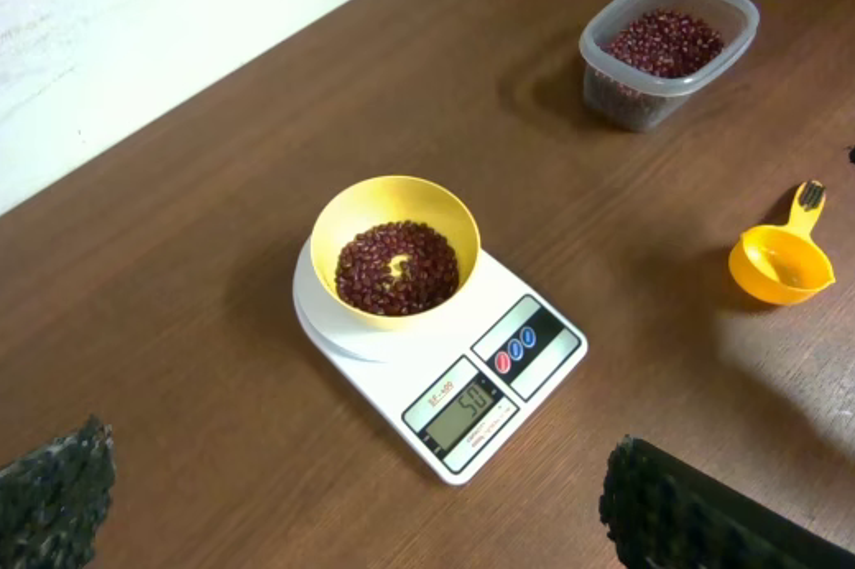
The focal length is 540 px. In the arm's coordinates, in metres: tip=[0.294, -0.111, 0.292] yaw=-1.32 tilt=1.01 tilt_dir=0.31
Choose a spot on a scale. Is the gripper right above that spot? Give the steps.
Scale: pixel (531, 347)
Going straight down, the gripper lands at: (412, 561)
Gap right in the image ≈ 0.095 m
Gap up in the image ≈ 0.142 m
Image right, in the arm's axes = (cos(yaw), sin(yaw)) = (cos(-1.32), sin(-1.32)) = (0.248, -0.969)
Image up, in the arm's axes = (-sin(yaw), cos(yaw)) = (0.969, 0.248)
Move = gap right * image right + gap up * image up = 0.095 * (0.248, -0.969) + 0.142 * (0.969, 0.248) = (0.161, -0.057) m
Target = tip + move = (0.294, -0.111) + (0.161, -0.057) = (0.455, -0.168) m
Length of the move = sqrt(0.161^2 + (-0.057)^2) = 0.171 m
Lined up (within 0.02 m)? 0.171 >= 0.02, so no
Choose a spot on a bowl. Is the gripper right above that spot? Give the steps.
Bowl: pixel (328, 226)
Going straight down, the gripper lands at: (412, 561)
Gap right in the image ≈ -0.052 m
Gap up in the image ≈ 0.217 m
Image right, in the arm's axes = (cos(yaw), sin(yaw)) = (cos(-1.32), sin(-1.32)) = (0.248, -0.969)
Image up, in the arm's axes = (-sin(yaw), cos(yaw)) = (0.969, 0.248)
Move = gap right * image right + gap up * image up = -0.052 * (0.248, -0.969) + 0.217 * (0.969, 0.248) = (0.197, 0.104) m
Target = tip + move = (0.294, -0.111) + (0.197, 0.104) = (0.491, -0.007) m
Length of the move = sqrt(0.197^2 + 0.104^2) = 0.223 m
Lined up (within 0.02 m)? 0.223 >= 0.02, so no
